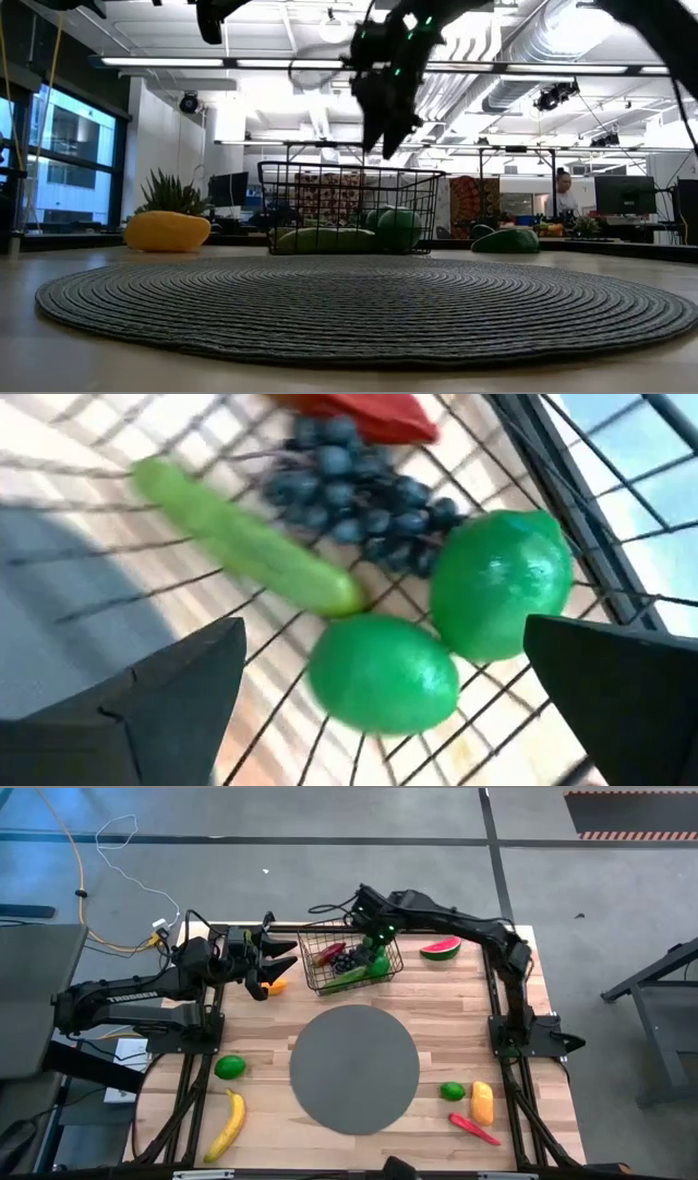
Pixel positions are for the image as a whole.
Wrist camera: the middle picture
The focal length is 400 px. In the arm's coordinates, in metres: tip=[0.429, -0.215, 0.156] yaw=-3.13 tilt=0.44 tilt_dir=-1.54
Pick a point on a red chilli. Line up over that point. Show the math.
Red chilli: pixel (349, 395)
Going straight down, the gripper lands at: (370, 611)
Gap right in the image ~ -0.013 m
Gap up in the image ~ 0.120 m
Image right, in the arm's axes = (cos(yaw), sin(yaw)) = (cos(-3.13), sin(-3.13)) = (-1.000, -0.012)
Image up, in the arm's axes = (-sin(yaw), cos(yaw)) = (0.012, -1.000)
Move = gap right * image right + gap up * image up = -0.013 * (-1.000, -0.012) + 0.120 * (0.012, -1.000) = (0.014, -0.120) m
Goal = tip + move = (0.429, -0.215) + (0.014, -0.120) = (0.443, -0.335) m
Length of the move = sqrt(0.014**2 + (-0.120)**2) = 0.121 m
Lined up before moving (within 0.02 m)? 0.121 >= 0.02, so no
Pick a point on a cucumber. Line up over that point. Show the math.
Cucumber: pixel (249, 543)
Going straight down, the gripper lands at: (370, 611)
Gap right in the image ~ -0.069 m
Gap up in the image ~ 0.039 m
Image right, in the arm's axes = (cos(yaw), sin(yaw)) = (cos(-3.13), sin(-3.13)) = (-1.000, -0.012)
Image up, in the arm's axes = (-sin(yaw), cos(yaw)) = (0.012, -1.000)
Move = gap right * image right + gap up * image up = -0.069 * (-1.000, -0.012) + 0.039 * (0.012, -1.000) = (0.069, -0.038) m
Goal = tip + move = (0.429, -0.215) + (0.069, -0.038) = (0.498, -0.253) m
Length of the move = sqrt(0.069**2 + (-0.038)**2) = 0.079 m
Lined up before moving (within 0.02 m)? 0.079 >= 0.02, so no
